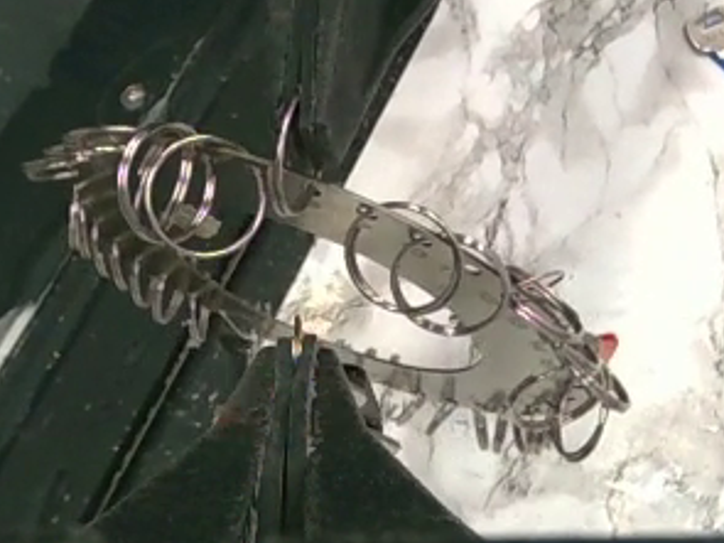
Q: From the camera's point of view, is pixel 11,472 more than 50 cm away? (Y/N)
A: N.
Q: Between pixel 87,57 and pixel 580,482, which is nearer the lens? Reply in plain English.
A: The closer one is pixel 580,482.
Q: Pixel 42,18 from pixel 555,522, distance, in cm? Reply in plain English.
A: Somewhere around 32.9 cm.
